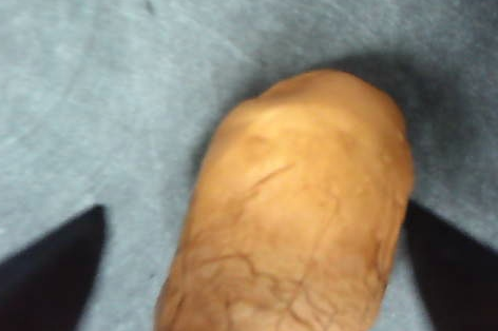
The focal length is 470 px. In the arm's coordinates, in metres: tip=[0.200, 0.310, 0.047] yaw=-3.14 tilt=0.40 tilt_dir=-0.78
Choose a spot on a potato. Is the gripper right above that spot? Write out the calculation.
Potato: pixel (281, 268)
Where the gripper would land: (256, 217)
Offset right in the image ≈ 0.011 m
Offset up in the image ≈ -0.002 m
Image right, in the arm's axes = (cos(yaw), sin(yaw)) = (cos(-3.14), sin(-3.14)) = (-1.000, -0.002)
Image up, in the arm's axes = (-sin(yaw), cos(yaw)) = (0.002, -1.000)
Move = offset right × image right + offset up × image up = 0.011 × (-1.000, -0.002) + (-0.002) × (0.002, -1.000) = (-0.011, 0.002) m
New position = tip + move = (0.200, 0.310) + (-0.011, 0.002) = (0.189, 0.312) m
Distance to move = √((-0.011)² + 0.002²) = 0.011 m
Lined up (within 0.02 m)? 0.011 < 0.02, so yes
